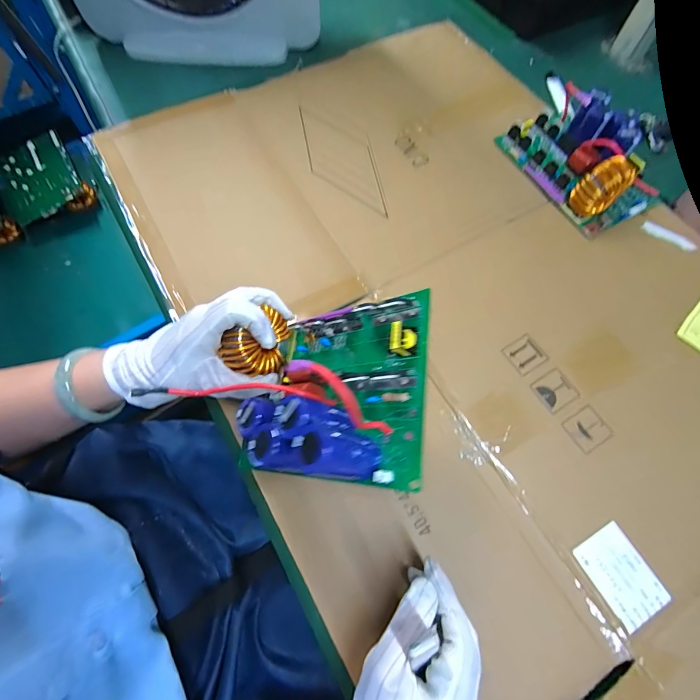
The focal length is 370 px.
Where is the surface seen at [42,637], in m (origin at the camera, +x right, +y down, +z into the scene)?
(-0.189, 0.177, 0.227)

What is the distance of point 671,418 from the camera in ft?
1.225

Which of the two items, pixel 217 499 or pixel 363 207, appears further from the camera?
pixel 363 207

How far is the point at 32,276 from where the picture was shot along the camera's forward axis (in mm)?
725

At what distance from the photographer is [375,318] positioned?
11.44 inches

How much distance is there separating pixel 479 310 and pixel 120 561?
41.5 cm

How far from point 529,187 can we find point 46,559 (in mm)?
621

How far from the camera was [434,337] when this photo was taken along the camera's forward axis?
409 mm

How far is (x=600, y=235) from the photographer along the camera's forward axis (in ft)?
1.531

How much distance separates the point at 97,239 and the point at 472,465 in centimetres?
81.1

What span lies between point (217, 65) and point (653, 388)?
76.2 centimetres

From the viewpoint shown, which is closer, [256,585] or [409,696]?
[409,696]

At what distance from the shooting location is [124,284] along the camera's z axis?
2.406 ft

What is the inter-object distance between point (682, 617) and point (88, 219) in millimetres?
1050

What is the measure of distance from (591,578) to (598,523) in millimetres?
47

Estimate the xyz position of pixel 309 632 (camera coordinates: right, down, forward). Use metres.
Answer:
(-0.040, 0.282, 0.369)

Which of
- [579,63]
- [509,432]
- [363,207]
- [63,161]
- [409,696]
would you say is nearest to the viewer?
[409,696]

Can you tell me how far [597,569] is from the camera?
32.1cm

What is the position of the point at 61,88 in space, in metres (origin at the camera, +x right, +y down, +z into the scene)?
(-0.578, -0.525, 0.740)

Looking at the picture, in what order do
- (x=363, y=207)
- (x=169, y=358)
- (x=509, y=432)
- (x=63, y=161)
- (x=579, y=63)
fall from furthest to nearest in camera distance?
(x=63, y=161), (x=579, y=63), (x=363, y=207), (x=509, y=432), (x=169, y=358)

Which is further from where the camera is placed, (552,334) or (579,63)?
(579,63)

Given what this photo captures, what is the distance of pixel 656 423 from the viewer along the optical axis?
37.1 cm

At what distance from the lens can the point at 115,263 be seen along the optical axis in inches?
29.07
